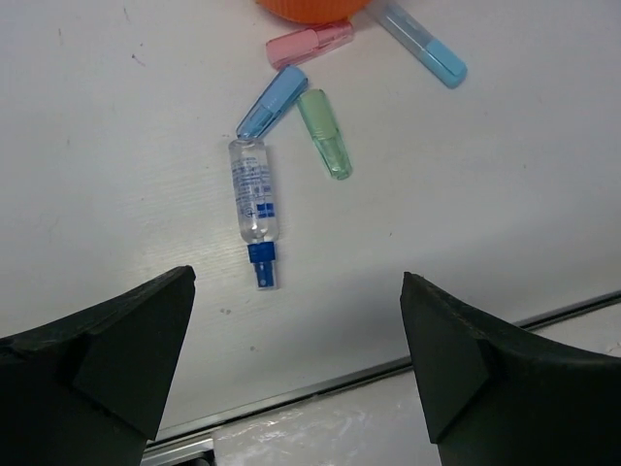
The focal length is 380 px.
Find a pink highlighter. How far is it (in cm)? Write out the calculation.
Position in the image: (296, 48)
Edges: (267, 57), (352, 29)
Size in pixels = √((352 - 267)² + (57 - 29)²) = 89 px
True size ≈ 8.5 cm
Depth = focal length × true size / size in pixels = 380 × 8.5 / 89 = 36.3 cm
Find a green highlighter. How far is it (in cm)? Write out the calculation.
Position in the image: (313, 104)
Edges: (308, 91), (343, 179)
Size in pixels = √((343 - 308)² + (179 - 91)²) = 95 px
True size ≈ 8.5 cm
Depth = focal length × true size / size in pixels = 380 × 8.5 / 95 = 34.0 cm
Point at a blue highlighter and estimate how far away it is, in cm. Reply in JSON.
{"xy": [406, 29], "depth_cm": 35.5}
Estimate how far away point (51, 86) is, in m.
0.348
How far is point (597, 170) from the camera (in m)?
0.363
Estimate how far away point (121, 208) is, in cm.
34.1
